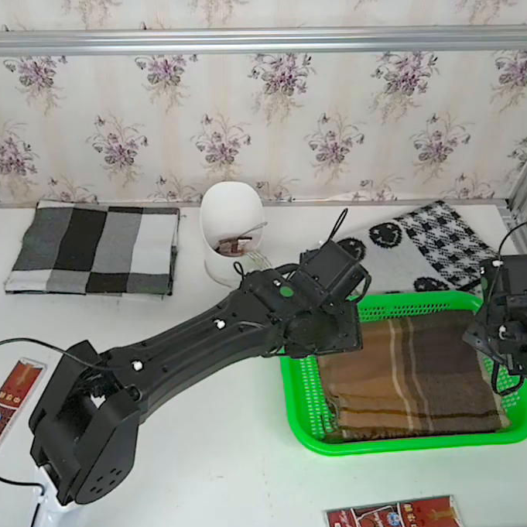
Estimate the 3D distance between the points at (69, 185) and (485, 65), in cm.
86.8
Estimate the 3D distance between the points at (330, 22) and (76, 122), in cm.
51.7
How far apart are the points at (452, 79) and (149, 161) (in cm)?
61.3
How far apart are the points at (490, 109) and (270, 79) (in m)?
0.439
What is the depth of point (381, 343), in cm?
96.1
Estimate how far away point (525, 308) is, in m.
0.654
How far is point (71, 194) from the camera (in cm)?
125.1
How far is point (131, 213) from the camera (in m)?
1.200
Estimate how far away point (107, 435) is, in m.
0.472
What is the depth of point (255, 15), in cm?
96.6
